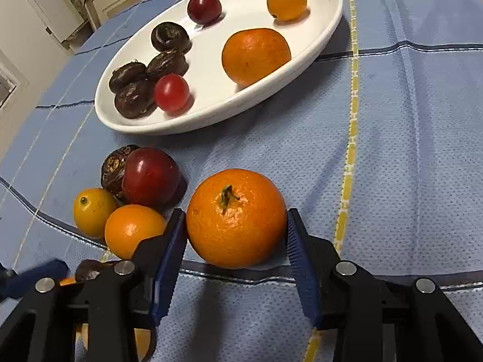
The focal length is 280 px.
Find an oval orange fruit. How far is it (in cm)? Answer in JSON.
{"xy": [235, 211], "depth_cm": 10.3}
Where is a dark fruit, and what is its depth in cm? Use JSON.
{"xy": [151, 179], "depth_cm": 15.8}
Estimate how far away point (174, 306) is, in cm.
13.4
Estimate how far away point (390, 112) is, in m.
0.149
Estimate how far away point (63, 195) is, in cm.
24.3
